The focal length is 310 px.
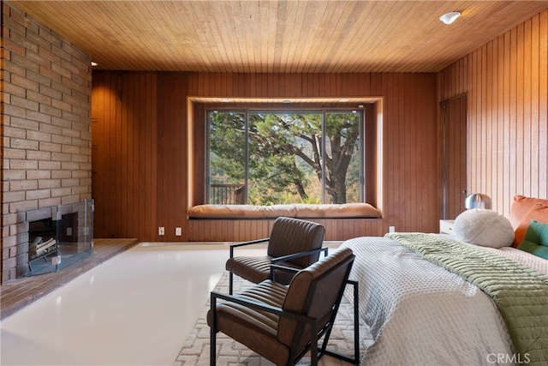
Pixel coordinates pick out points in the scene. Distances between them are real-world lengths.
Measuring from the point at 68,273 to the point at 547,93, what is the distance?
536cm

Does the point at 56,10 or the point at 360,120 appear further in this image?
the point at 360,120

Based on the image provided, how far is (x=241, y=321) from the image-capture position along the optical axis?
1.71 m

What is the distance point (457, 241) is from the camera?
2730 millimetres

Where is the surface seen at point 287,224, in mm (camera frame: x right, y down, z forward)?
(133, 410, 3092)

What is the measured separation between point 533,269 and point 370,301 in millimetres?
1059

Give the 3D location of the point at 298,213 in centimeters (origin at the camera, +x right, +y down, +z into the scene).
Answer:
(41, 52, 521)

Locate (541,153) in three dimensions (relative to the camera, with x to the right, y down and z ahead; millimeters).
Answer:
(2756, -300, 3189)

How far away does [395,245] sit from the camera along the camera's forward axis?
2658 mm

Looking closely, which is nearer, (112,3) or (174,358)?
(174,358)

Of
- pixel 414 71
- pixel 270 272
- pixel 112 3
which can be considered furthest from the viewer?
pixel 414 71

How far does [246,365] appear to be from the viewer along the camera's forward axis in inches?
75.7

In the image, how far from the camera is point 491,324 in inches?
62.1

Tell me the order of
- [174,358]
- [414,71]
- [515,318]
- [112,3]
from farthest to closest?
[414,71], [112,3], [174,358], [515,318]

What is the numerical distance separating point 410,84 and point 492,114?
5.26ft

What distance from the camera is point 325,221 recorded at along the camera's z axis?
5.17m

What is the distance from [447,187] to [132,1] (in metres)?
4.95

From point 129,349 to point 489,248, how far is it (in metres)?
2.90

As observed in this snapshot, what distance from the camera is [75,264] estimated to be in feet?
12.4

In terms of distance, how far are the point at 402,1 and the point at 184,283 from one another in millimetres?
3655

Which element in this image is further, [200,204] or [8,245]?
[200,204]

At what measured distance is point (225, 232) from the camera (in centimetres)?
517

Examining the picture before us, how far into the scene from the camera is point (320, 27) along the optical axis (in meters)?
3.58
